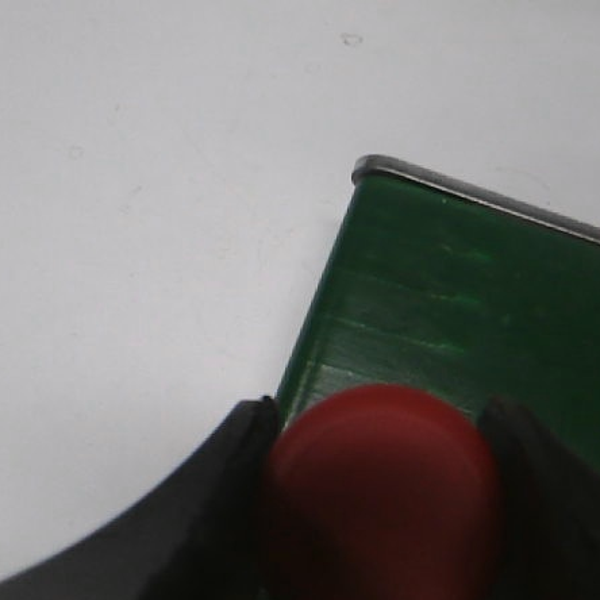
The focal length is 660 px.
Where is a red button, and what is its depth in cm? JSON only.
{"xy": [381, 507], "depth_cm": 10.2}
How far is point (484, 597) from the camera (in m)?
0.104
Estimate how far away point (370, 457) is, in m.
0.104
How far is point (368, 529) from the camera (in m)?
0.102
